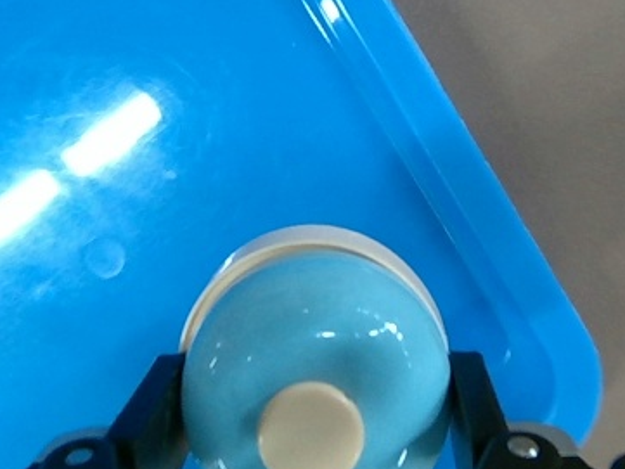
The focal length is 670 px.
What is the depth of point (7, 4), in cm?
22.7
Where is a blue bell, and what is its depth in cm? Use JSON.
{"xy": [312, 411], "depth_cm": 11.6}
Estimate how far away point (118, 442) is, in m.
0.12
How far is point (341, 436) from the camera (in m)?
0.12
